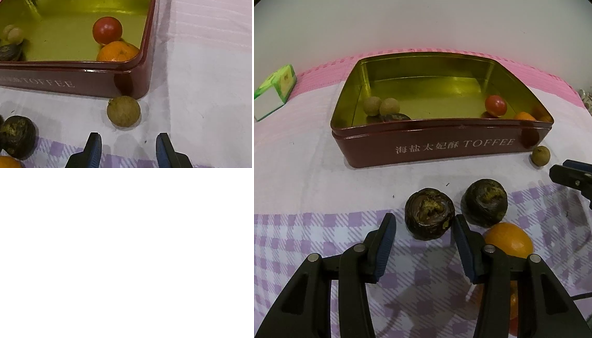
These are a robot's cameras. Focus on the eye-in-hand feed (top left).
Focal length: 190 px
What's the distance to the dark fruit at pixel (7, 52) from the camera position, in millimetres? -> 192 millimetres.
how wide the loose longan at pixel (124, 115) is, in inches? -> 1.0 inches.
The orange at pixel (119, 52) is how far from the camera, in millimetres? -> 145 millimetres.
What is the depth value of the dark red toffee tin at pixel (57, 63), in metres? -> 0.132 metres.
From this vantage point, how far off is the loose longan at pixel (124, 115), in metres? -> 0.137 metres.
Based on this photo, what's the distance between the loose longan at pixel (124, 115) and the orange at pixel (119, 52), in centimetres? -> 4.9 centimetres.
